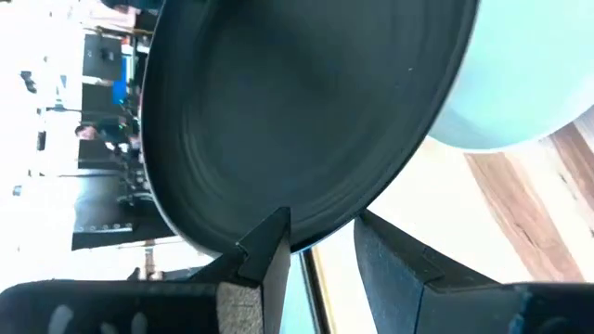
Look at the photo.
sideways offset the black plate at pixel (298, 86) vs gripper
About 1.1 cm left, I think.
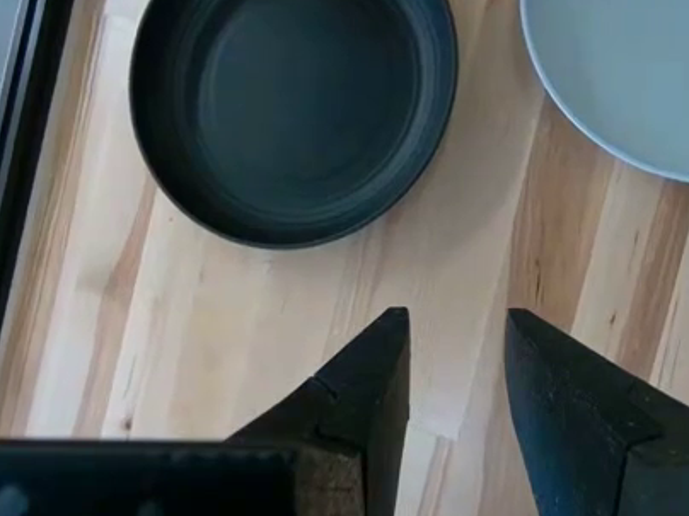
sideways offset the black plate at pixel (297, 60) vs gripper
About 8.0 cm left, I think.
